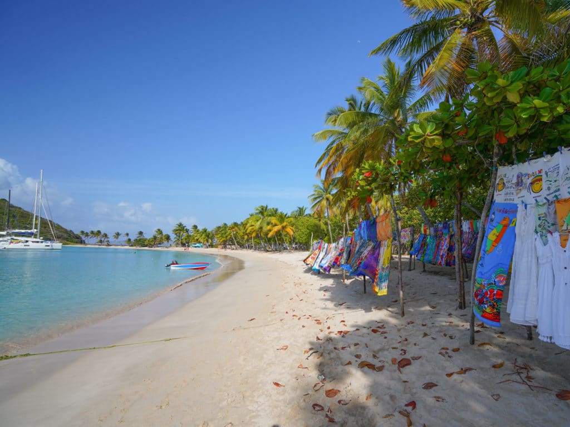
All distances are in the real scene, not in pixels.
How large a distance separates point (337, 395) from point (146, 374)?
3.27 m

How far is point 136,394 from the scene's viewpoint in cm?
395

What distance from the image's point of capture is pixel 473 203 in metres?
9.55

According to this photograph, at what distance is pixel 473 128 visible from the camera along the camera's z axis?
3174 millimetres

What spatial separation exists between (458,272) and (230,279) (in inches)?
570

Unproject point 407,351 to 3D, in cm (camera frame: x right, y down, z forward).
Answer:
(182, 205, 408)

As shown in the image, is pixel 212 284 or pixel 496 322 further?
pixel 212 284

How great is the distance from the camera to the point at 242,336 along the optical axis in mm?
5863

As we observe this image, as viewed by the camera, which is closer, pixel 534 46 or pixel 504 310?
pixel 504 310

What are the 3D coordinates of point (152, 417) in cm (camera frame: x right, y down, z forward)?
(-160, 246, 332)

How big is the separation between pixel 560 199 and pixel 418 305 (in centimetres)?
428

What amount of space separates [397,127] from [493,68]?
9185mm

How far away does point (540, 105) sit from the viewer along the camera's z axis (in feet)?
7.95

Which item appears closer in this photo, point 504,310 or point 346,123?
point 504,310

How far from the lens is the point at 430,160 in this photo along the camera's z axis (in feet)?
13.0

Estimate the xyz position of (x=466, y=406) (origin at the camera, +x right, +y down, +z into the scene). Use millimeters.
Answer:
(1826, 1950, 2781)

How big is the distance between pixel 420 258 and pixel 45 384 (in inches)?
474

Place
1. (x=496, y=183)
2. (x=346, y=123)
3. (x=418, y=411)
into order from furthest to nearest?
1. (x=346, y=123)
2. (x=496, y=183)
3. (x=418, y=411)

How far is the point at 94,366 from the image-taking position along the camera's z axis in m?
5.39

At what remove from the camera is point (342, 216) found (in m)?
17.9

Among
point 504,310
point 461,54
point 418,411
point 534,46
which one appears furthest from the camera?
point 461,54

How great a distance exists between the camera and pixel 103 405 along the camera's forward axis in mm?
3764

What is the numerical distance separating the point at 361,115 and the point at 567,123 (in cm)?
1045
